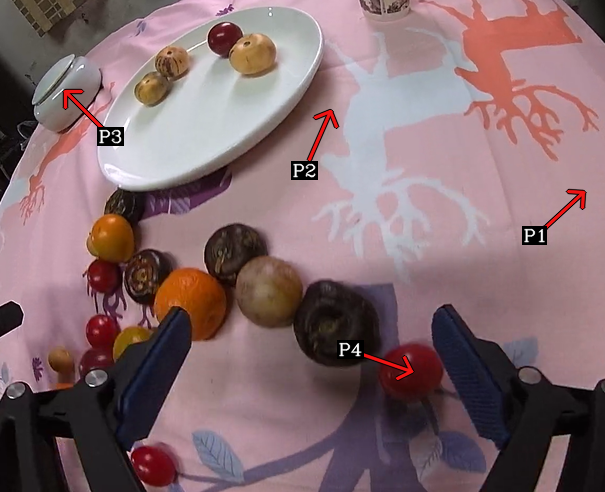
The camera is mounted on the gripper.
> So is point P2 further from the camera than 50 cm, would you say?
Nope.
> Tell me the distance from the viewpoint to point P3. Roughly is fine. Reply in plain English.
Maybe 37 cm.
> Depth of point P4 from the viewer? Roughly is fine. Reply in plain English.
The camera is 14 cm from point P4.
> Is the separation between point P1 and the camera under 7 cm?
Nope.
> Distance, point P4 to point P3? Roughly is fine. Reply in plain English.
Approximately 57 cm.
